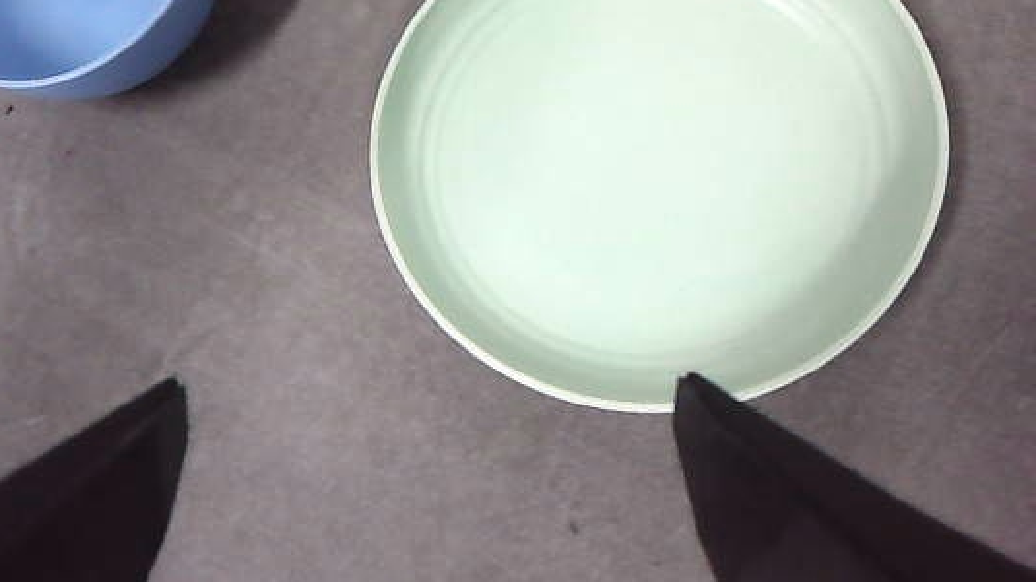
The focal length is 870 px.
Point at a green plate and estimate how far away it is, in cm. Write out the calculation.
Location: (662, 130)
Endpoints: (376, 198), (942, 99)
Size in the image = sqrt((942 - 376)**2 + (198 - 99)**2) = 575 px
Real size ~ 20.0 cm
Distance = focal length * real size / size in the image = 870 * 20.0 / 575 = 30.3 cm
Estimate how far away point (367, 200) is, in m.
0.360
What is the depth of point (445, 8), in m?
0.354
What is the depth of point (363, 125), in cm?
37.2
